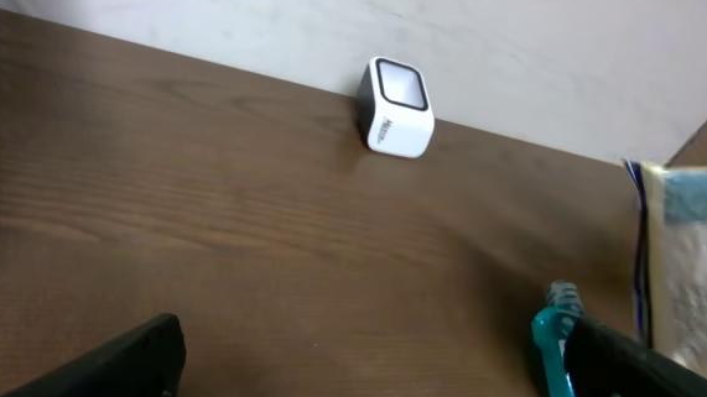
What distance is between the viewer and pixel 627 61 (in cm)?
71.1

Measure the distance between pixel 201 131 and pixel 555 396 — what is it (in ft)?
1.36

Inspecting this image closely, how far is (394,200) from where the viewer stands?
18.17 inches

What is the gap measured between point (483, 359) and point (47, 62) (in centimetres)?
52.3

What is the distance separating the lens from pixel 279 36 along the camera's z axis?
56.6 cm

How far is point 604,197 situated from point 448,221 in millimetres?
426

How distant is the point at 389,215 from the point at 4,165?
1.088ft

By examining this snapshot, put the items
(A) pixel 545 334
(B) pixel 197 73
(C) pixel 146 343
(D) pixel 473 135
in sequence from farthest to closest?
(D) pixel 473 135, (B) pixel 197 73, (A) pixel 545 334, (C) pixel 146 343

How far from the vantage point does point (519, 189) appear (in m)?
0.60

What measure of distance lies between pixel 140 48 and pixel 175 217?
31.4cm

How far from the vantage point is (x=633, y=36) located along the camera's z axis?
68.1cm

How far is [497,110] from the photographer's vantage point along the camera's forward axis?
72.2 centimetres

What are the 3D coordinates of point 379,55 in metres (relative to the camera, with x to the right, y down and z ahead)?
(0.040, -0.220, 0.612)

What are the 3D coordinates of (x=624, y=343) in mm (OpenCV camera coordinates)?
(52, 28, 74)

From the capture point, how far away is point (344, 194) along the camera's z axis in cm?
43.9

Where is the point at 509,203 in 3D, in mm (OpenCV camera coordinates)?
(221, 7, 559)

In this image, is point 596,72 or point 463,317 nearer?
point 463,317

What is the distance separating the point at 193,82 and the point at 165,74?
0.03 metres

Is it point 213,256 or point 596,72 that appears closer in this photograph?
point 213,256

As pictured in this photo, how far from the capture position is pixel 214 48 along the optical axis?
560mm

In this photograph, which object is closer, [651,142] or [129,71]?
[129,71]

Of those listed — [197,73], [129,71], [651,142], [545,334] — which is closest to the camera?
[545,334]

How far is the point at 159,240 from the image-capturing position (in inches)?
12.25
